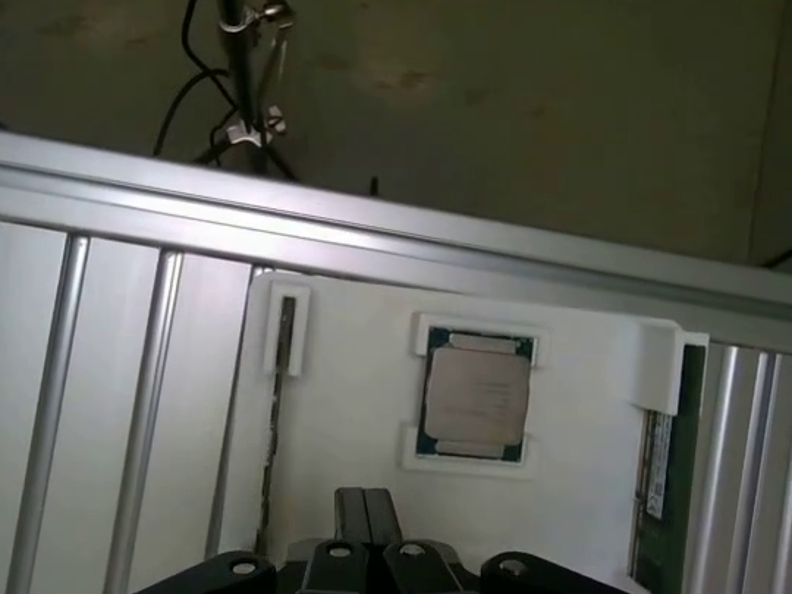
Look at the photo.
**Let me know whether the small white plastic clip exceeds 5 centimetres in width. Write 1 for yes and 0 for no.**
0

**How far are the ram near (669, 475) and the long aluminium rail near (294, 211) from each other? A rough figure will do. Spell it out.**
Nineteen centimetres

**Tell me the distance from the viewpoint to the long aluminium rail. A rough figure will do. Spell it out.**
Twenty-five centimetres

